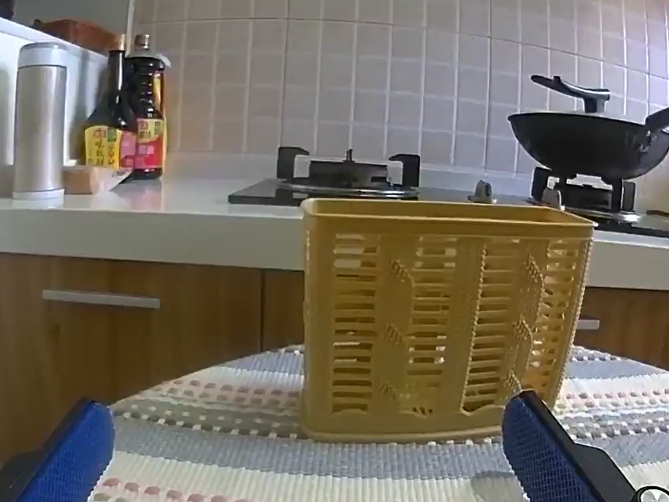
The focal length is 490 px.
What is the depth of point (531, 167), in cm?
100.5
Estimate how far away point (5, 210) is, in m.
0.457
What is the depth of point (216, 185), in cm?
78.2
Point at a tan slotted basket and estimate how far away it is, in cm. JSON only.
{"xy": [438, 310], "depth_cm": 27.3}
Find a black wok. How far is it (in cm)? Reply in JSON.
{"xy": [588, 142], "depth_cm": 64.1}
